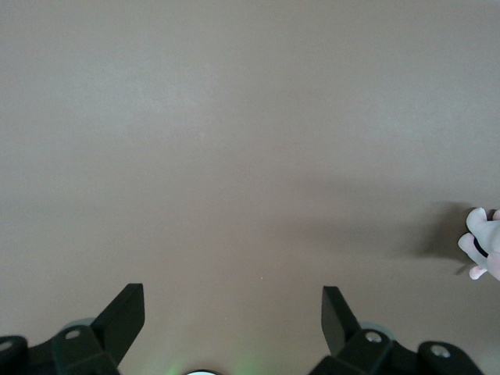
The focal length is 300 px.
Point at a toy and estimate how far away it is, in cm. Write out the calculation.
Position in the image: (480, 244)
Endpoints: (478, 208), (478, 277)
Apparent size = 277 - 208 = 69 px
Physical size ≈ 13.3 cm
Depth = focal length · physical size / apparent size = 300 · 13.3 / 69 = 57.8 cm
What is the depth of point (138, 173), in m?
0.578
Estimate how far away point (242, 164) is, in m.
0.572
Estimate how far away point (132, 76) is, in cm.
54.5
